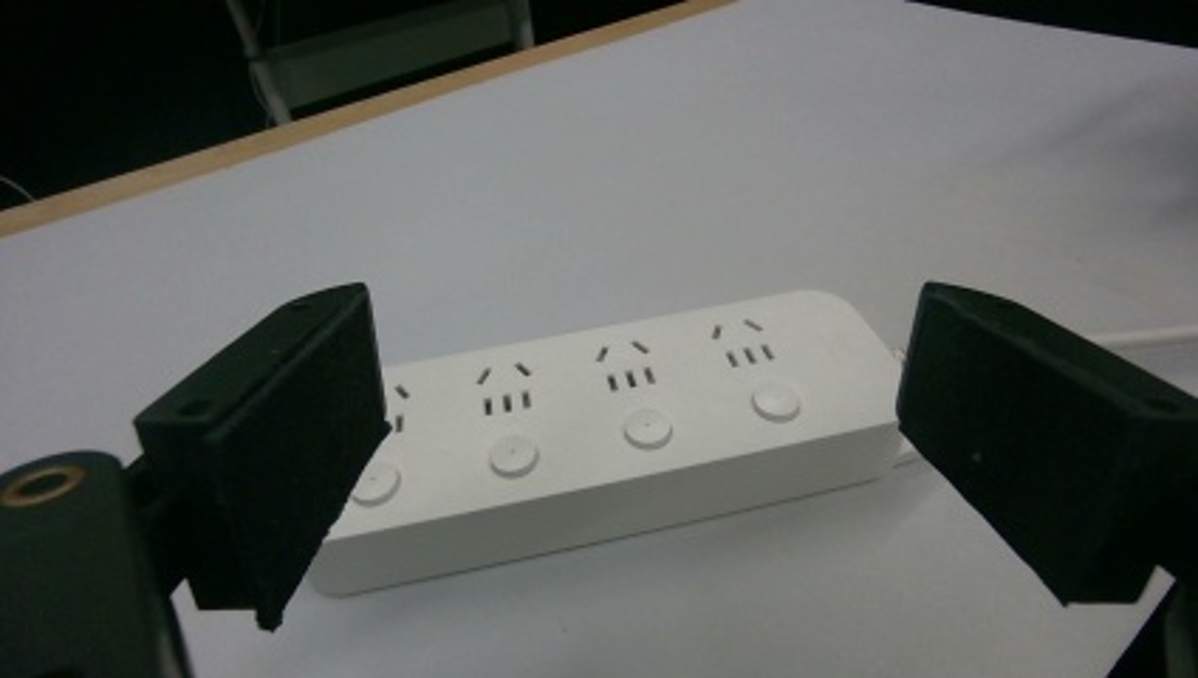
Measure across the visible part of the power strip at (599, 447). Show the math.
Real span: about 7.3 cm
Opposite edges: (577, 333), (617, 536)
Span in pixels = sqrt((617 - 577)^2 + (536 - 333)^2) = 207 px
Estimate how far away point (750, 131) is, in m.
0.411
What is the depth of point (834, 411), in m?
0.193
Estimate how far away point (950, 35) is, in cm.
52.0
